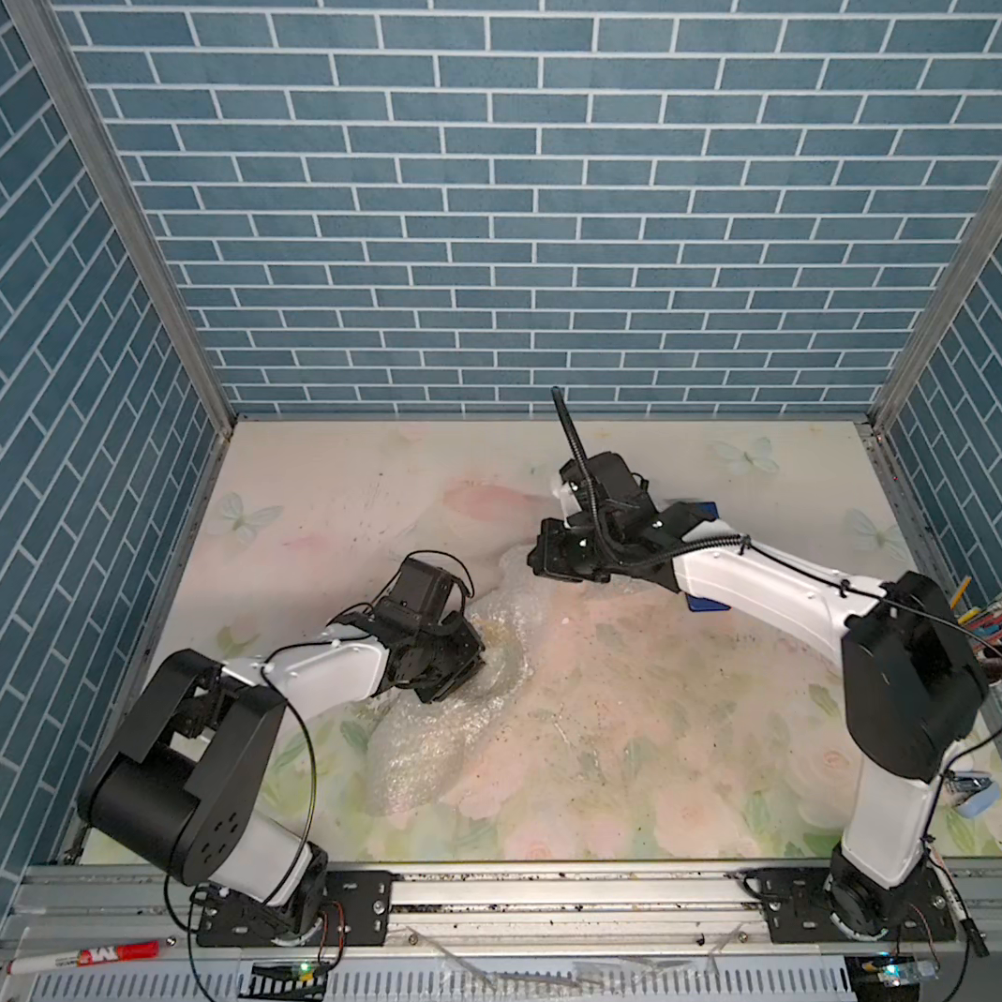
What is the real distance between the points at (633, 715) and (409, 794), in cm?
29.8
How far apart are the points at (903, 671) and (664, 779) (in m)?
0.44
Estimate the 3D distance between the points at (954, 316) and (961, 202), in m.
0.18
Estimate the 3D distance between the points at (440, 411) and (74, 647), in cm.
66.3
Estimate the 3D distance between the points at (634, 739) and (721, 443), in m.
0.56
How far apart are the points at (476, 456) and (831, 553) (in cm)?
58.7
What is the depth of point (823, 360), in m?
1.18
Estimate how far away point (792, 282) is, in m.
1.07
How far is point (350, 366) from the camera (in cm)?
118.8
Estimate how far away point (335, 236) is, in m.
1.00
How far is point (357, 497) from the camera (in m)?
1.12
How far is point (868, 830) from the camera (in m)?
0.62
